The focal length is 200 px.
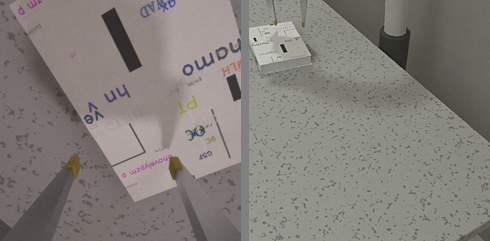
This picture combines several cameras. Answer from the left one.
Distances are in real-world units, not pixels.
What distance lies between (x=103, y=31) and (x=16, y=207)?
0.227m

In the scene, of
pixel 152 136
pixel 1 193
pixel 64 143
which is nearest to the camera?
pixel 152 136

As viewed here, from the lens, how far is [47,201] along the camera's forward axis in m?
0.109

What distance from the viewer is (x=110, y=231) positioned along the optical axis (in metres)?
0.249

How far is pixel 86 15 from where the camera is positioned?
5.26 inches

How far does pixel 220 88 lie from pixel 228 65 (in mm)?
17

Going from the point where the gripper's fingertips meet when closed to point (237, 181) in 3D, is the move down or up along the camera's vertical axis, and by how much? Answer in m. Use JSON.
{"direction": "down", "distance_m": 0.033}

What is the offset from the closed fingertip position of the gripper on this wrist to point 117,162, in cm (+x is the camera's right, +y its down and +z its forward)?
(-0.5, 0.5, 2.2)

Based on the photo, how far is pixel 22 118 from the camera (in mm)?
194

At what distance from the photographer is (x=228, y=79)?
0.147m

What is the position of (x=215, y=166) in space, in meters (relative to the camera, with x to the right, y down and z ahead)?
(0.084, 0.041, 0.175)

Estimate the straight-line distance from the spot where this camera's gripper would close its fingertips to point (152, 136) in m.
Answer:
0.033

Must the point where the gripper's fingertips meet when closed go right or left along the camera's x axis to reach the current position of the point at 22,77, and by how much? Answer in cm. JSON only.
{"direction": "left", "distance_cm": 9.2}

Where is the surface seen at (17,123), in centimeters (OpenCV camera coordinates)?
(-10.3, 0.2, 19.6)

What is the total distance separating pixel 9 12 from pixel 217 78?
0.566 feet

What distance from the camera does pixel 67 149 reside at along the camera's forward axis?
0.206 meters

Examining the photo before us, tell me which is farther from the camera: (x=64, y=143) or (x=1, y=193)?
(x=1, y=193)

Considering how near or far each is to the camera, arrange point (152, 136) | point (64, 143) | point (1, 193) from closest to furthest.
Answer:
1. point (152, 136)
2. point (64, 143)
3. point (1, 193)

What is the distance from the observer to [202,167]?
0.176 m

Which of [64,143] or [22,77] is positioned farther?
[64,143]

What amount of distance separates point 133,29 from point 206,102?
0.257 feet

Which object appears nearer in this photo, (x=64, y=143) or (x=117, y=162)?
(x=117, y=162)

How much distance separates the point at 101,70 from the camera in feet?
0.482

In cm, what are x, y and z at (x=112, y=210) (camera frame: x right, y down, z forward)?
(-1.0, 10.9, 23.6)

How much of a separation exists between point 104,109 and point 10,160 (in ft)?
0.427

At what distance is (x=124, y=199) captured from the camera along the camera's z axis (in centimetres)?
22.9

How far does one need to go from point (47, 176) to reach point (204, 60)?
7.61 inches
